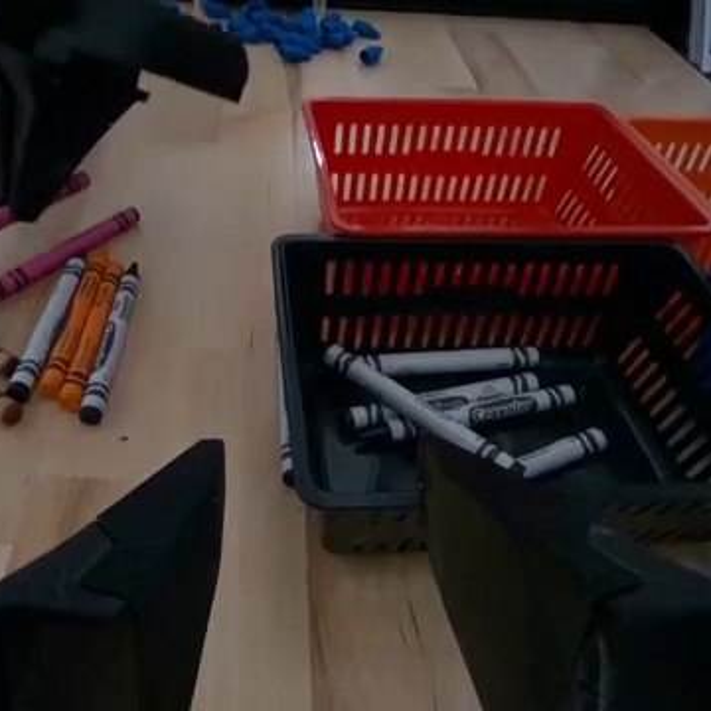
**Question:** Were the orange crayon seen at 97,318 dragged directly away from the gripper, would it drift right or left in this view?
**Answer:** Left.

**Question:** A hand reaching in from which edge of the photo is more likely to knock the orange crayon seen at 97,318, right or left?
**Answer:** Left.

